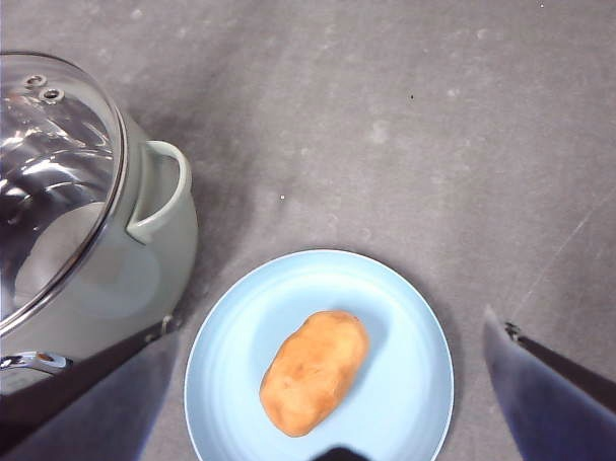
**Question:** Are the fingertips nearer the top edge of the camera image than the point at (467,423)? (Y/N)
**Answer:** Y

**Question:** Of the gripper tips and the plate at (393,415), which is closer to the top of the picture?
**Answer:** the gripper tips

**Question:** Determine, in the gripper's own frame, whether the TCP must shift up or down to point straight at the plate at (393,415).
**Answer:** down

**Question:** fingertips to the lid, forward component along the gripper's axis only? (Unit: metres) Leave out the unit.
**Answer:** 0.265

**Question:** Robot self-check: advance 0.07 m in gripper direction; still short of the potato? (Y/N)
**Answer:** Y

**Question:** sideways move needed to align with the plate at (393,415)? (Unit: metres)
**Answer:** 0.045 right

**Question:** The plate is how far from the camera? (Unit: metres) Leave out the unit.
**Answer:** 0.341

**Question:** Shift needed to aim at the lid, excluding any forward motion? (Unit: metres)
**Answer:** 0.219 left, 0.029 up

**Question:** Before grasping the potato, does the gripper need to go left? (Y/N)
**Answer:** Y

